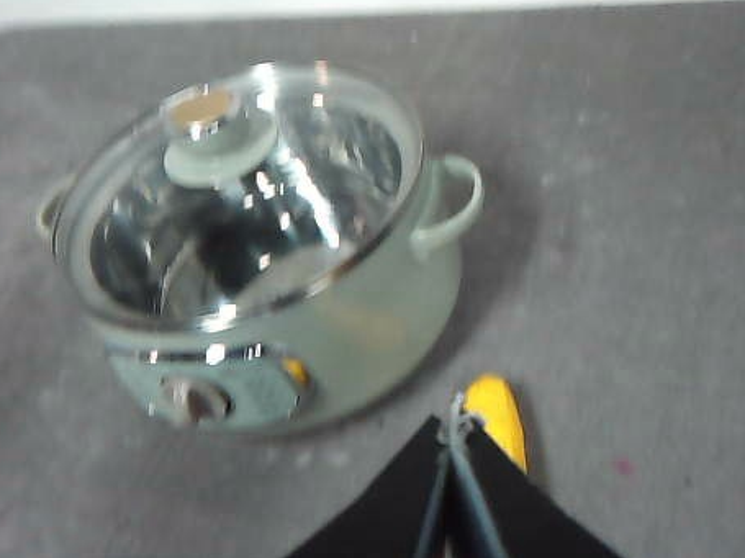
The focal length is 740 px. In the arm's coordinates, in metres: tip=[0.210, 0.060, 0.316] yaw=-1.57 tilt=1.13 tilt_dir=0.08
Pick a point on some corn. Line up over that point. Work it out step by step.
Corn: at (498, 416)
Spot straight below the gripper: below the picture
Offset right in the picture: about -0.017 m
Offset up in the picture: about 0.181 m
Picture right, in the arm's axes = (cos(yaw), sin(yaw)) = (cos(-1.57), sin(-1.57)) = (0.001, -1.000)
Picture up, in the arm's axes = (-sin(yaw), cos(yaw)) = (1.000, 0.001)
Move = offset right * picture right + offset up * picture up = -0.017 * (0.001, -1.000) + 0.181 * (1.000, 0.001) = (0.181, 0.017) m
New position = tip + move = (0.210, 0.060) + (0.181, 0.017) = (0.391, 0.077) m
Length of the move = sqrt(0.181^2 + 0.017^2) = 0.182 m
Lined up to begin with (within 0.02 m)? 0.182 >= 0.02, so no
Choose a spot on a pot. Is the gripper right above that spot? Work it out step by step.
Pot: at (365, 324)
Spot straight below the gripper: below the picture
Offset right in the picture: about -0.087 m
Offset up in the picture: about 0.212 m
Picture right, in the arm's axes = (cos(yaw), sin(yaw)) = (cos(-1.57), sin(-1.57)) = (0.001, -1.000)
Picture up, in the arm's axes = (-sin(yaw), cos(yaw)) = (1.000, 0.001)
Move = offset right * picture right + offset up * picture up = -0.087 * (0.001, -1.000) + 0.212 * (1.000, 0.001) = (0.212, 0.087) m
New position = tip + move = (0.210, 0.060) + (0.212, 0.087) = (0.422, 0.147) m
Length of the move = sqrt(0.212^2 + 0.087^2) = 0.229 m
Lined up (within 0.02 m)? 0.229 >= 0.02, so no
